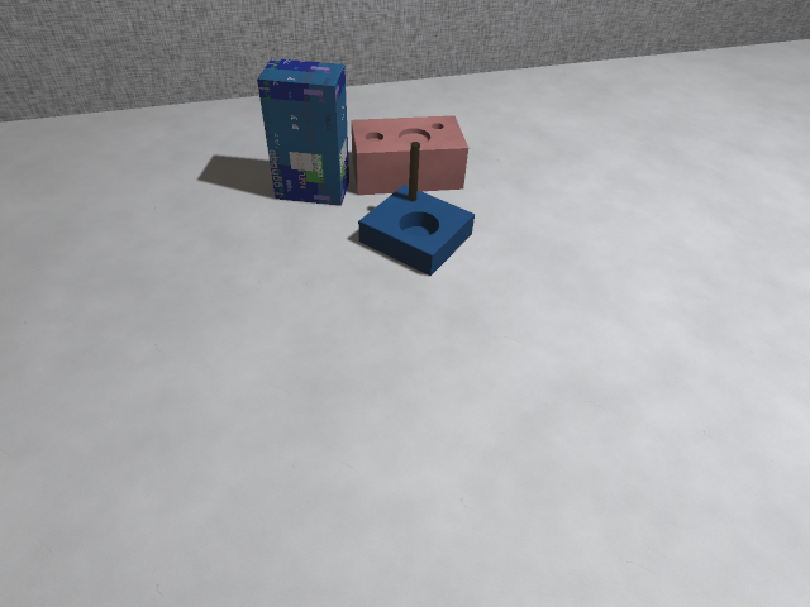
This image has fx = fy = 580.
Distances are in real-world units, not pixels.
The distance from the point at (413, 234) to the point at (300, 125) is 0.12 m.
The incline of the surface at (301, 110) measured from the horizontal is 90°.
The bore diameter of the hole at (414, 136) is 0.03 m.
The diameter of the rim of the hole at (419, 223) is 0.03 m.
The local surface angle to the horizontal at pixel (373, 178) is 90°.
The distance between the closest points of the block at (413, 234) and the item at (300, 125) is 0.04 m.
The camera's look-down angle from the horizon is 46°.
